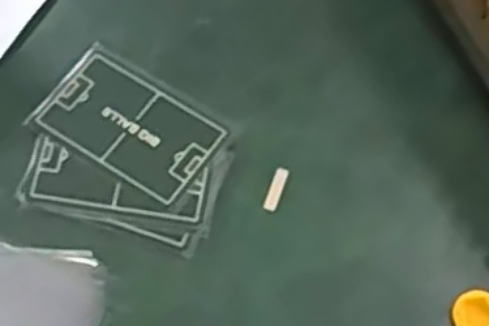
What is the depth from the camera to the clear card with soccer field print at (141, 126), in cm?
41.0
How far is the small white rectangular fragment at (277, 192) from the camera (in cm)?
39.8
